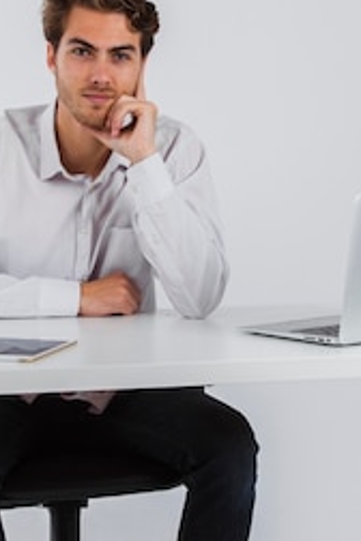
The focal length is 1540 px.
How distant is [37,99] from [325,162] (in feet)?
2.28

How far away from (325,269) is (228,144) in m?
0.37

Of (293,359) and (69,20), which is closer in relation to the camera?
(293,359)

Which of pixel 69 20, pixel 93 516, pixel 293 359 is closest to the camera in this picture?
pixel 293 359

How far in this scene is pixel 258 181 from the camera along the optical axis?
3618mm

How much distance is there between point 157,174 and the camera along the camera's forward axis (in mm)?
2597

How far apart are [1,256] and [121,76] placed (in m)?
0.39

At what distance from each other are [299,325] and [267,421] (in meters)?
1.22

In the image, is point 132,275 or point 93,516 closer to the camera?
point 132,275

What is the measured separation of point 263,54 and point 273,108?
130 mm

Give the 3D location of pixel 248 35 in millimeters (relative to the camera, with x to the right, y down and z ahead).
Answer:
(159, -552, 3623)

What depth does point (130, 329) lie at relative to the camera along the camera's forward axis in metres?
2.42

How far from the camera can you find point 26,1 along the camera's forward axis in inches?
138

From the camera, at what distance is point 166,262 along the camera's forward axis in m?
2.58

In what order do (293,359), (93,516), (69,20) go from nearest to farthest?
(293,359) → (69,20) → (93,516)

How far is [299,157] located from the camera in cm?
363

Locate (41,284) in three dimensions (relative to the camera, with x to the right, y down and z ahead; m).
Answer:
(-0.23, 0.02, 2.56)

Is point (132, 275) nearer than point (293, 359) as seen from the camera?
No

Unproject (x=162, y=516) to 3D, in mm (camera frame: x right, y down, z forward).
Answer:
(-42, 567, 3541)

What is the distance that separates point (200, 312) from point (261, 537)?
1.09 meters

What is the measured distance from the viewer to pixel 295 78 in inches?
144

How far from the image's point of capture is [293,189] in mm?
3638

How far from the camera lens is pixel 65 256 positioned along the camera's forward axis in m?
2.76
